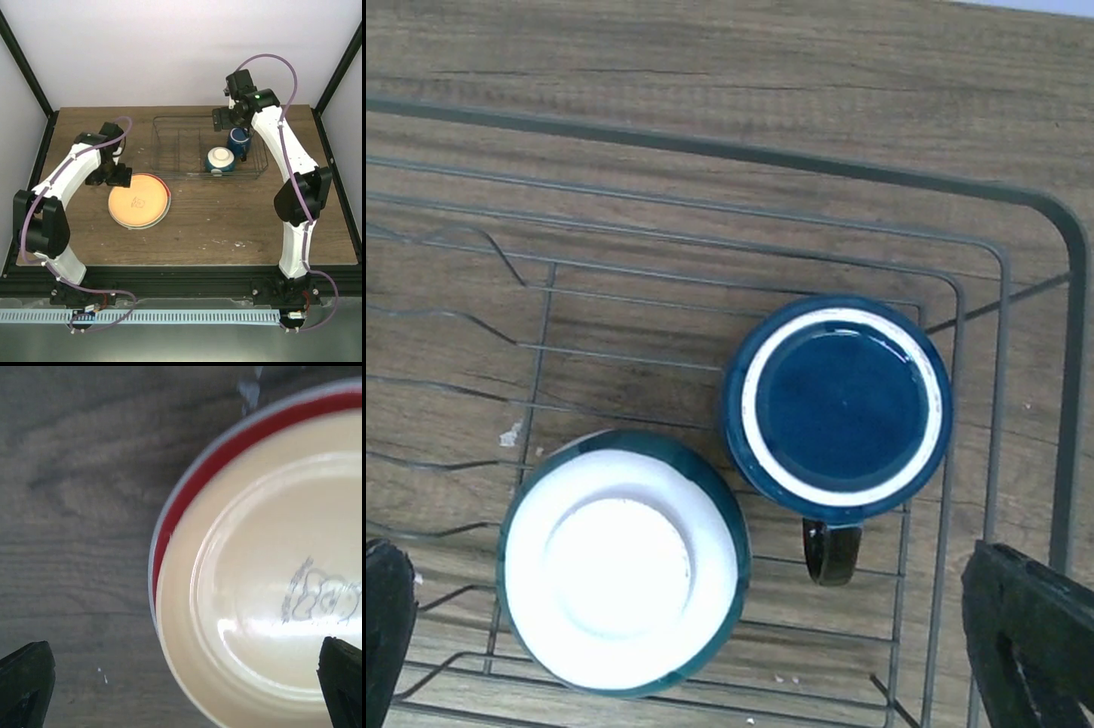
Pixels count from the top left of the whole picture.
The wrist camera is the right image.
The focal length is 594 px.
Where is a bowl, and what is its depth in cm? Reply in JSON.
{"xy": [620, 564], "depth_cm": 22.2}
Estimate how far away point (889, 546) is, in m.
0.31
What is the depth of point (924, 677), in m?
0.30
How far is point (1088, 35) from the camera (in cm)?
34.6
